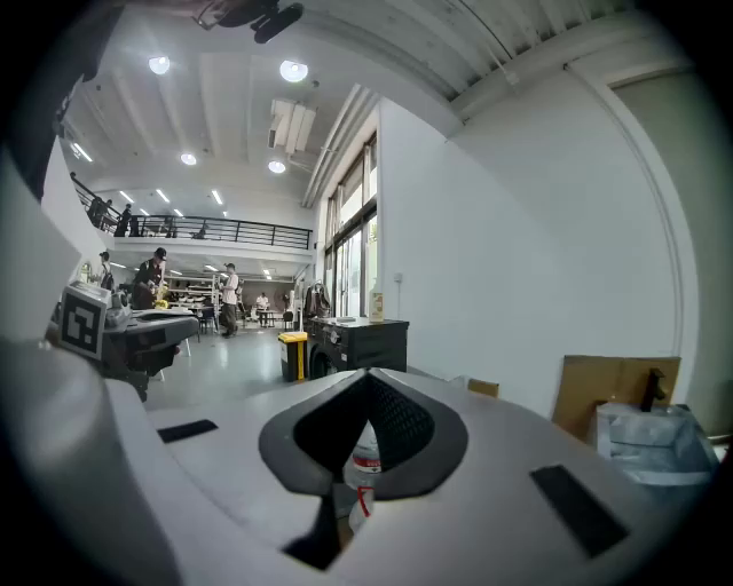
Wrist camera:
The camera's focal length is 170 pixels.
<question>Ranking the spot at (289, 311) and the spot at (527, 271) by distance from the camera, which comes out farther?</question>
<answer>the spot at (289, 311)</answer>
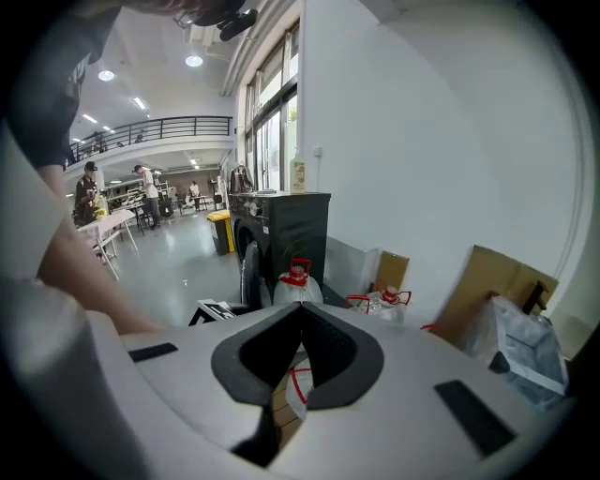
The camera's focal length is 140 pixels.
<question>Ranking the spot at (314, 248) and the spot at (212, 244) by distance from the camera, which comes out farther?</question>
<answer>the spot at (212, 244)</answer>
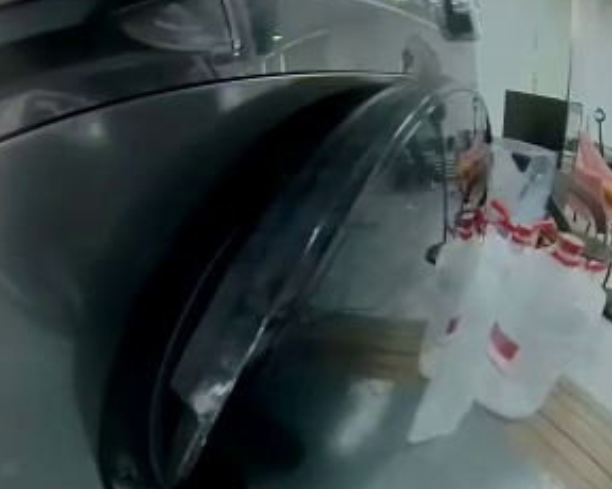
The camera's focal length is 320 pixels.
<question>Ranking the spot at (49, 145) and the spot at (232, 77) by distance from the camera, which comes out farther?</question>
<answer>the spot at (232, 77)</answer>
